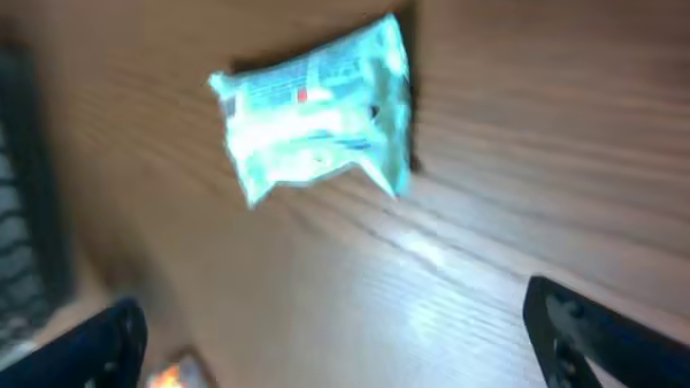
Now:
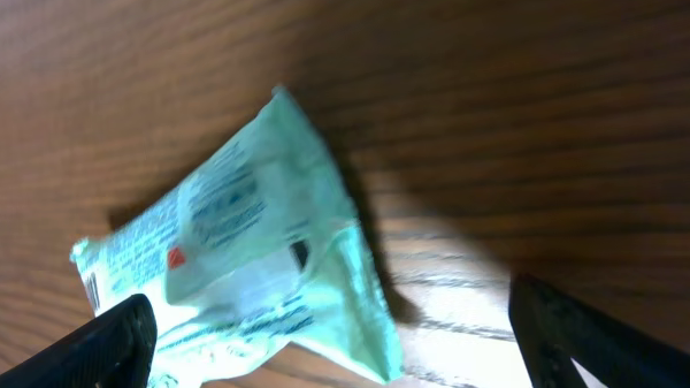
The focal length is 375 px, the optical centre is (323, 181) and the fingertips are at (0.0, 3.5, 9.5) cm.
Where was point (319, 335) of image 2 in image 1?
[369, 156]
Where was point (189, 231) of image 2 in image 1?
[315, 85]
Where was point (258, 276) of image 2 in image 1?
[347, 116]
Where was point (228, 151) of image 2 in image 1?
[343, 43]
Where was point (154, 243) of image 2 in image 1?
[289, 87]
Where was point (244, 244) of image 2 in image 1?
[343, 102]
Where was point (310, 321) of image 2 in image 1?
[367, 146]
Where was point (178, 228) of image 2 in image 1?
[307, 82]
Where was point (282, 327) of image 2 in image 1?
[351, 145]
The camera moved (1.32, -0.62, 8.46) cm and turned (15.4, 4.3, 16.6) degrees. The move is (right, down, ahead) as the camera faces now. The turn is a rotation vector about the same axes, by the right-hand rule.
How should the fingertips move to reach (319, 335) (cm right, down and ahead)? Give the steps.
In image 1: (369, 156)
Lens distortion: small
Corrected for the turn = (369, 156) rotated by (-15.4, -4.3, -16.6) degrees = (347, 248)
Parallax in y = 248 − 335 = -87 px
Pixels from centre = 248 − 181 = 67 px
Depth = (focal length × move down − pixels from centre × move ahead) / parallax = (375 × (-0.62) − 67 × 8.46) / (-87) = (-232.5 − 566.82) / (-87) = -799.32 / (-87) = 9.2 cm
Right of the camera = (x − centre x) × depth / focal length = (319 − 323) × 9.2 / 375 = -0.1 cm
Down from the camera = (y − centre y) × depth / focal length = (335 − 181) × 9.2 / 375 = 3.8 cm
Offset = (right, down, depth) − fingertips = (-0.1, 3.8, 9.2) − (0.0, 3.5, 9.5) = (-0.1, 0.3, -0.3) cm
Between the fingers? yes
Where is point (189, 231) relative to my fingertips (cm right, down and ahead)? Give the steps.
In image 1: (315, 85)
Lens distortion: small
Corrected for the turn = (315, 85) rotated by (-15.4, -4.3, -16.6) degrees = (275, 196)
Parallax in x = 275 − 189 = 86 px
Pixels from centre = 275 − 323 = -48 px
Depth = (focal length × move right − pixels from centre × move ahead) / parallax = (375 × 1.32 − (-48) × 8.46) / 86 = (495 − (-406.08)) / 86 = 901.08 / 86 = 10.5 cm
Right of the camera = (x − centre x) × depth / focal length = (189 − 323) × 10.5 / 375 = -3.8 cm
Down from the camera = (y − centre y) × depth / focal length = (231 − 181) × 10.5 / 375 = 1.4 cm
Offset = (right, down, depth) − fingertips = (-3.8, 1.4, 10.5) − (0.0, 3.5, 9.5) = (-3.8, -2.1, 1.0) cm
Between the fingers? no
